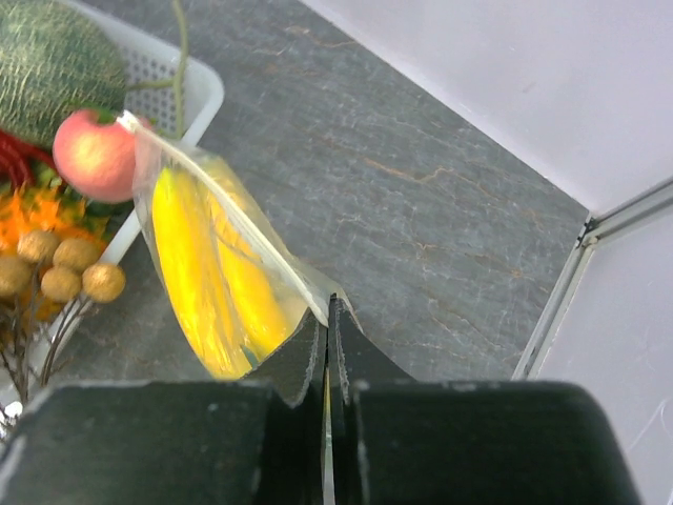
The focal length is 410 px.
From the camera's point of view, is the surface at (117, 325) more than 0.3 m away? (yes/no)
yes
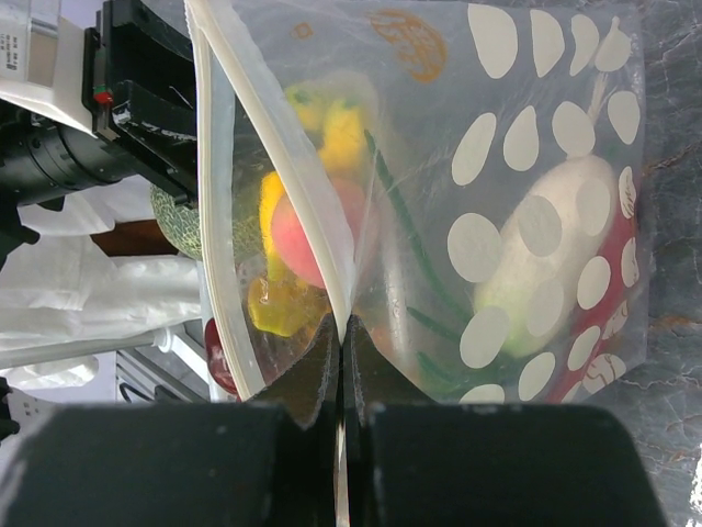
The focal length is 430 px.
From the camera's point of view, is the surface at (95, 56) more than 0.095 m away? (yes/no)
yes
